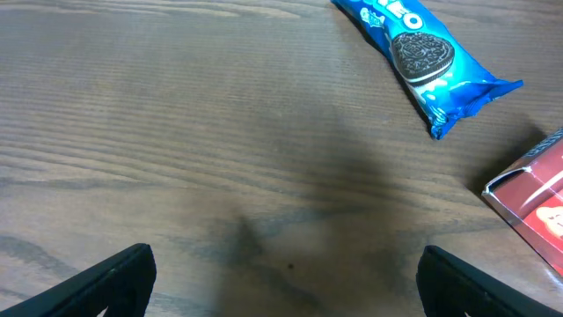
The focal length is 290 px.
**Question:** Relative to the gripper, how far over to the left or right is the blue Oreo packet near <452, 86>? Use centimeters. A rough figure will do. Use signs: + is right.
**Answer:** 11

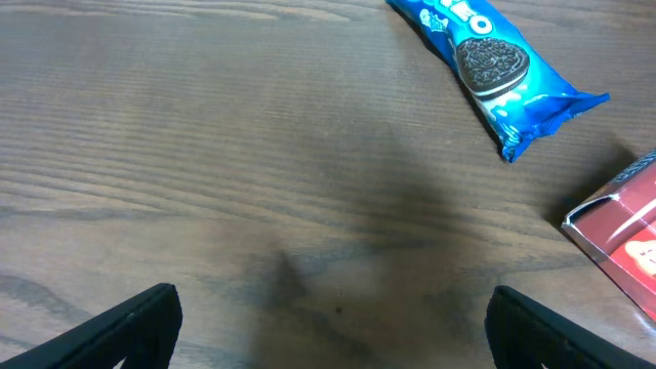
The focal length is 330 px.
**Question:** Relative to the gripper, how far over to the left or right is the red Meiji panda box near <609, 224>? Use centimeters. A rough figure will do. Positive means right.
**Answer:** 12

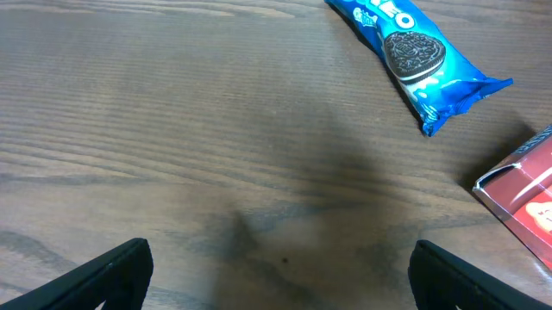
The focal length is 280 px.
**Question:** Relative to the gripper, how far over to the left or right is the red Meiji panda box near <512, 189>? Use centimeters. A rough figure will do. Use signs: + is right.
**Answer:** 12

